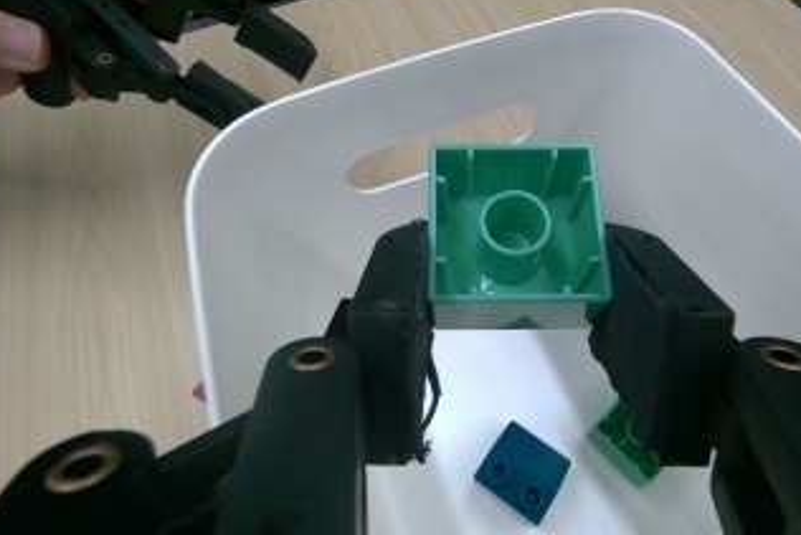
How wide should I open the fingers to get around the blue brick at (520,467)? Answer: 1.3 inches
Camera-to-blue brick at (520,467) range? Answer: 9.0 inches
